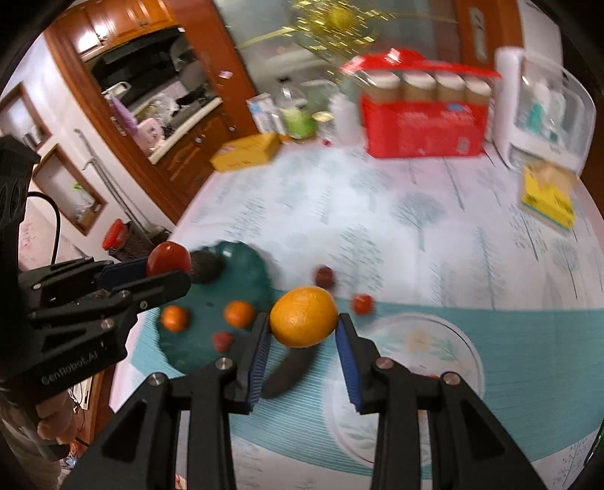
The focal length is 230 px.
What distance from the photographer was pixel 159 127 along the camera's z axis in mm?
1037

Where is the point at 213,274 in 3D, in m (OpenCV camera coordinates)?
(-0.150, 0.026, 0.365)

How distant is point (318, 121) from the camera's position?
19.96 inches

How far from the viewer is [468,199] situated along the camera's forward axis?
1.067 ft

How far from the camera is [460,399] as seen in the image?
0.164 feet

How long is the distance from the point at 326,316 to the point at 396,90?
0.39 meters

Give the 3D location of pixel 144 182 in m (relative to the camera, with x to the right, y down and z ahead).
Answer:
(-0.839, -0.411, 0.964)

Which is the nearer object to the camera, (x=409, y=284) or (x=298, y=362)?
(x=298, y=362)

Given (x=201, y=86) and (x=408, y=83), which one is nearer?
(x=408, y=83)

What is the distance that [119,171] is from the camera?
36.80 inches

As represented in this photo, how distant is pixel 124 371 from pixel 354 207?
1.867ft

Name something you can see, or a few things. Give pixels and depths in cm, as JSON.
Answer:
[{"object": "green dish", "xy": [241, 264], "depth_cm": 37.0}, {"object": "white plate", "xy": [464, 346], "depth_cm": 21.7}, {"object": "red package", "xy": [422, 127], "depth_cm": 34.1}, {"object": "dark avocado", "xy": [205, 267], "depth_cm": 35.4}, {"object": "small tomato", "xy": [363, 303], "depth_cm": 26.9}, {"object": "dark red fruit", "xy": [324, 274], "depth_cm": 30.3}]

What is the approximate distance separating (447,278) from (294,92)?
1.691 feet

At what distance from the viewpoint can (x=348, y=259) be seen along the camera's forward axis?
0.33m

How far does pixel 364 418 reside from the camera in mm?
212

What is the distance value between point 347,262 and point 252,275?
5.72 inches

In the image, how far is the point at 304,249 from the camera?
36.7 cm

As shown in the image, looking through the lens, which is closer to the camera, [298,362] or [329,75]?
[298,362]
